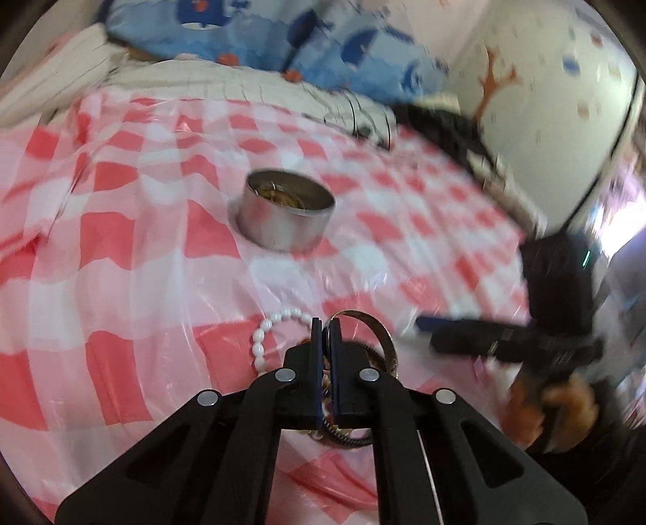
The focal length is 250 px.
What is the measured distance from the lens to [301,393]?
71mm

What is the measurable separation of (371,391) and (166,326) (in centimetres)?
13.0

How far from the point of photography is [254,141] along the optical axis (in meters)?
0.377

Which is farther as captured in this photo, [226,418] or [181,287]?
[181,287]

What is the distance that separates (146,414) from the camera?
9.3 centimetres

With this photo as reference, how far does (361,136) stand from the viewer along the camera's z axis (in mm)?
709

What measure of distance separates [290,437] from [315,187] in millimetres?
252

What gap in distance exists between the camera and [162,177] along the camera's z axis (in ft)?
0.693

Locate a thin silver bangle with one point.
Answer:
(382, 331)

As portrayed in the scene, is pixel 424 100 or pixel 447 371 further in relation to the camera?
pixel 424 100

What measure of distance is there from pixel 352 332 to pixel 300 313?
1.94 inches

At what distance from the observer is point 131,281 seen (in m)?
0.135

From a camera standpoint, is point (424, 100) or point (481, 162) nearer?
point (481, 162)

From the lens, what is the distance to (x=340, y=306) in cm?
21.7

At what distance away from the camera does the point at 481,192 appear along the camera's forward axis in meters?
0.631

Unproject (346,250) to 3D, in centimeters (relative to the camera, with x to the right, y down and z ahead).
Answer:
(2.8, -1.5, 27.2)

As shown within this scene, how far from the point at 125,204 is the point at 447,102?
1293 millimetres

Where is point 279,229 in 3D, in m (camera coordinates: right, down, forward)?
(-0.038, -0.031, 0.225)
